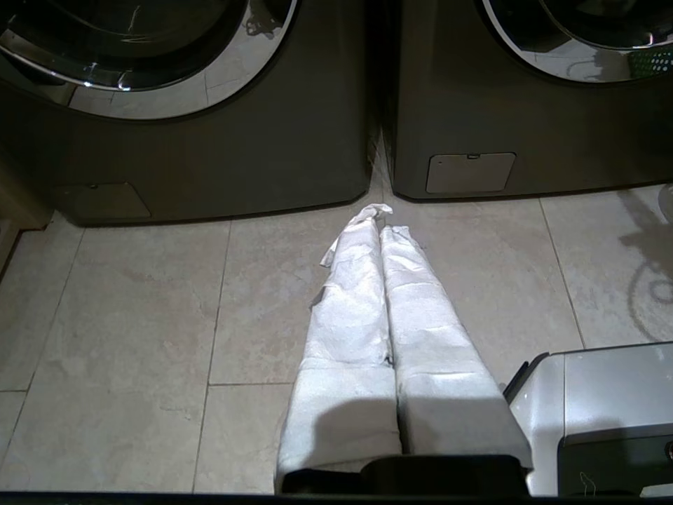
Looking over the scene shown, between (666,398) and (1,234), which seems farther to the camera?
(1,234)

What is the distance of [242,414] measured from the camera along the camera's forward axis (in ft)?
2.587

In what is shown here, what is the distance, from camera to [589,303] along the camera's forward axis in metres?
0.851

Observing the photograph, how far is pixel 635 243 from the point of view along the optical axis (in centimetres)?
91.4

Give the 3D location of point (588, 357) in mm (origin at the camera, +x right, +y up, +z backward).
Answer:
(303, -126, -540)

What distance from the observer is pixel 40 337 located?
89.8 centimetres

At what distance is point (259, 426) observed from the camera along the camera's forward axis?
0.775 metres

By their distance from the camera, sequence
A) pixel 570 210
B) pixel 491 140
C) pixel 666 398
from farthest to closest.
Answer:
pixel 570 210, pixel 491 140, pixel 666 398

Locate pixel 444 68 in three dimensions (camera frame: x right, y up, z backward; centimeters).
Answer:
(17.0, 28.9, -71.5)

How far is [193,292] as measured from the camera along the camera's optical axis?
930mm

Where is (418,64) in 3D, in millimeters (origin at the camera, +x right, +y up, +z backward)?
(129, 297, -720)

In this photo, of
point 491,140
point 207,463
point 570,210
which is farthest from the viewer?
point 570,210

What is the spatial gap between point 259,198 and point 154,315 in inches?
12.58

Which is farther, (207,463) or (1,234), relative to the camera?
(1,234)

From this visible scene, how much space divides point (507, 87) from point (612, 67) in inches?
6.27

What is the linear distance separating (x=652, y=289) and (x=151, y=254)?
3.332 ft

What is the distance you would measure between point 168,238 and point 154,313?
18.6 centimetres

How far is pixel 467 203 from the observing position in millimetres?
1001

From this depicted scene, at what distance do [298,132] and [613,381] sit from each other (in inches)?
24.11

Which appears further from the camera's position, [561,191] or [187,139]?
[561,191]

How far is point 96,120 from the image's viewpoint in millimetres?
759

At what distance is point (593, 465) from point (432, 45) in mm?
593

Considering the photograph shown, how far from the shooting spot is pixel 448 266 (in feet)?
3.010
